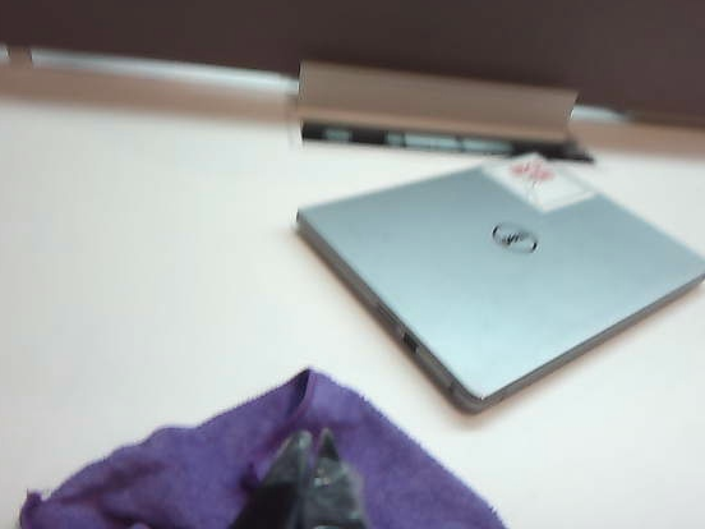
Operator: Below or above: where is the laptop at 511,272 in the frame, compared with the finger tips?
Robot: Above
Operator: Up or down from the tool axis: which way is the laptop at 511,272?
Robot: Down
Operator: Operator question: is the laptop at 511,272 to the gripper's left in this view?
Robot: No
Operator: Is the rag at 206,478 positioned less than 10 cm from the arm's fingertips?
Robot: No
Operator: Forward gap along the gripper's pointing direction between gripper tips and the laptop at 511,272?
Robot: 0.335 m
